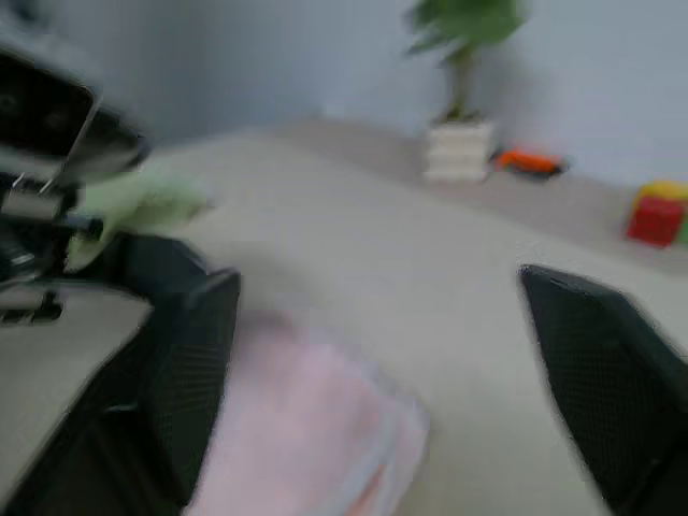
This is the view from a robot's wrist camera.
Is the surface at (x=58, y=169) at a shallower depth than the surface at (x=284, y=362)? True or false?
true
Find the distance between the surface at (x=173, y=369) and the camera. Reply in plain English.
2.5 in, roughly.
For my depth test, please say which of the surface at (x=593, y=354) and the surface at (x=49, y=261) is the farther object. Reply in plain English.
The surface at (x=49, y=261), by depth.
Judging from the image, how far is the surface at (x=58, y=169) from the surface at (x=49, y=261)? Reply in plain English.
I get 1.4 in.
Of the surface at (x=290, y=337) and the surface at (x=45, y=201), which has the smaller depth? Reply in plain English.
The surface at (x=45, y=201) is closest.
Please estimate how far the surface at (x=593, y=354) lies from the surface at (x=173, y=369). Reply in plain English.
approx 2.7 in
Tell me how far it is between the surface at (x=45, y=201) and the surface at (x=284, y=362). Reply in plain English.
Straight line: 7.3 in.
